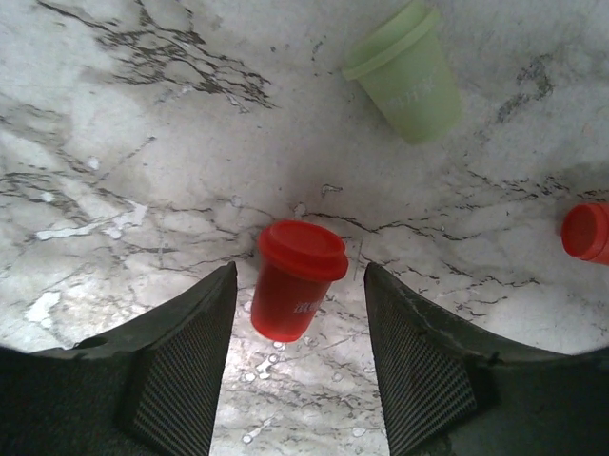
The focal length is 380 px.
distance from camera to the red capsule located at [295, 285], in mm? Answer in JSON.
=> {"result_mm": 136}
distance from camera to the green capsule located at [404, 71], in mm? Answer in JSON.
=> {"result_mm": 125}
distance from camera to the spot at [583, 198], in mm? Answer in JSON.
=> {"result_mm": 173}
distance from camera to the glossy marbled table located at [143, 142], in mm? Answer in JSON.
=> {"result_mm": 150}
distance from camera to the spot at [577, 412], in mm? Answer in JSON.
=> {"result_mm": 41}
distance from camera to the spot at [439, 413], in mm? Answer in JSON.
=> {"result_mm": 71}
